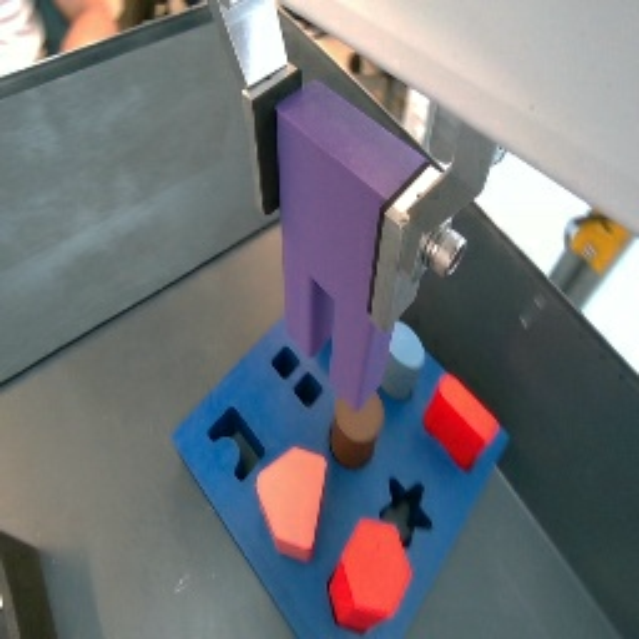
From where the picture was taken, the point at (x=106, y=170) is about 17.7 in away.
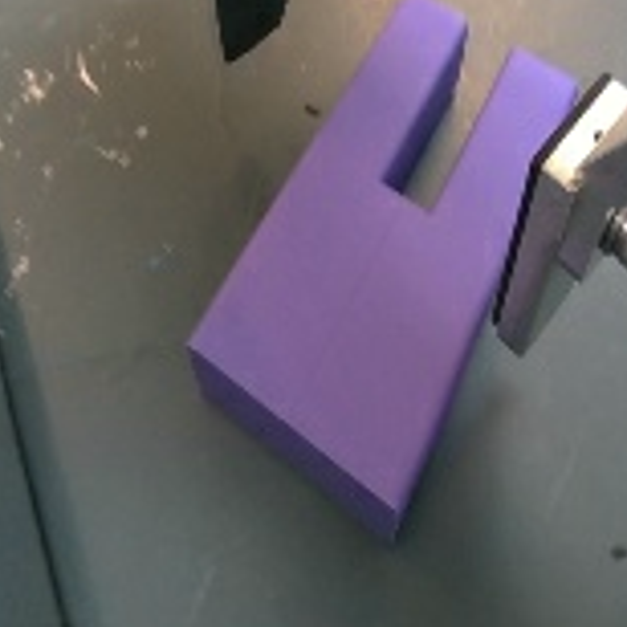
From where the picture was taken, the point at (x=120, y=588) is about 5.5 in away.
